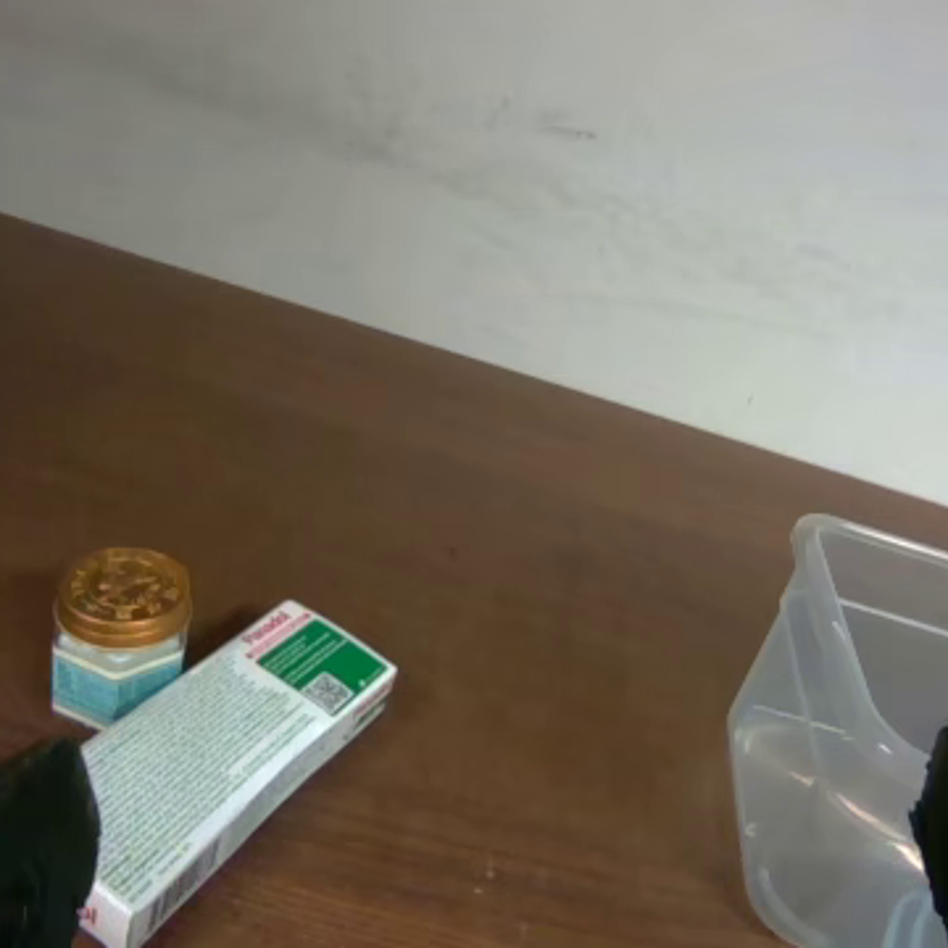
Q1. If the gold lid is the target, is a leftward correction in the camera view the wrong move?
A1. No

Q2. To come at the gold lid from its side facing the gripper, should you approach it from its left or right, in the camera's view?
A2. Right

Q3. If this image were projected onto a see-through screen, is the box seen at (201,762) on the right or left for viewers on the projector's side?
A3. Left

